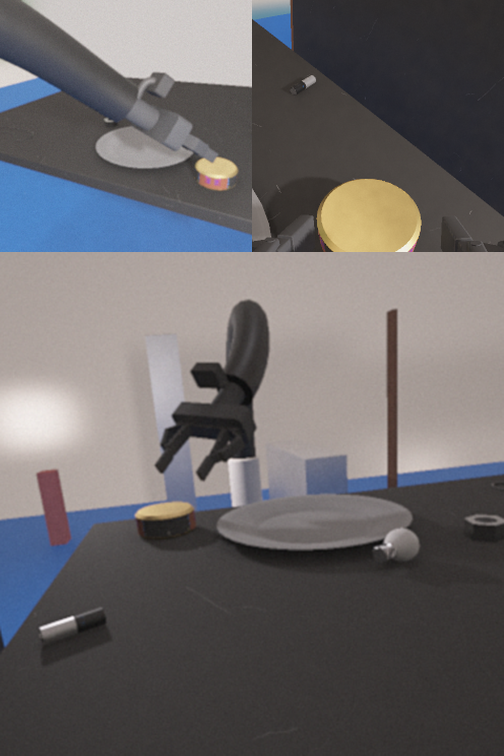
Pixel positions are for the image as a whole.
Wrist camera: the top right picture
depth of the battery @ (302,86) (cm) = 41
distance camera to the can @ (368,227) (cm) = 20
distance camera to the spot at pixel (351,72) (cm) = 76
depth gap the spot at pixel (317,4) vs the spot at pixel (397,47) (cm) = 22
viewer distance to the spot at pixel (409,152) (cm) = 33
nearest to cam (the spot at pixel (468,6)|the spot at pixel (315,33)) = spot at pixel (468,6)
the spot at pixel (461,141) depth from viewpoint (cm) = 51
